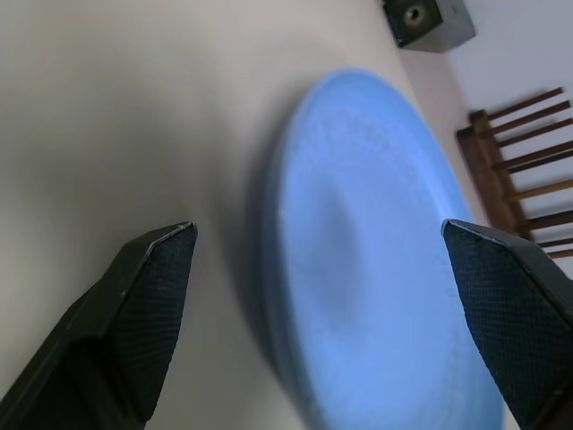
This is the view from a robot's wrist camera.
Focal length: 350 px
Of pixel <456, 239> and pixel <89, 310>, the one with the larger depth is pixel <456, 239>.
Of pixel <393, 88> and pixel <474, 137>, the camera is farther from pixel <474, 137>.
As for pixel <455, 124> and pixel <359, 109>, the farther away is pixel <455, 124>.
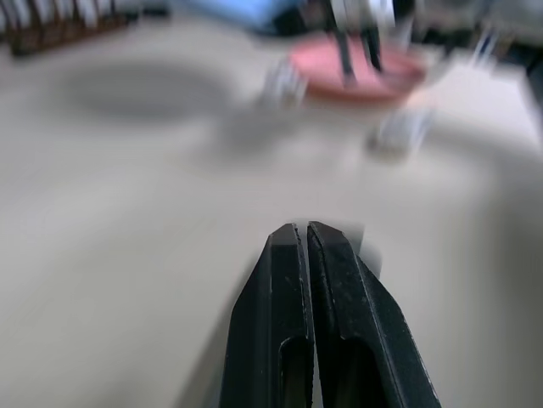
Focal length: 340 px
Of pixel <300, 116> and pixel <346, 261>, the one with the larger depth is pixel <300, 116>.
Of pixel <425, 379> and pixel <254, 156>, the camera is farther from pixel <254, 156>.
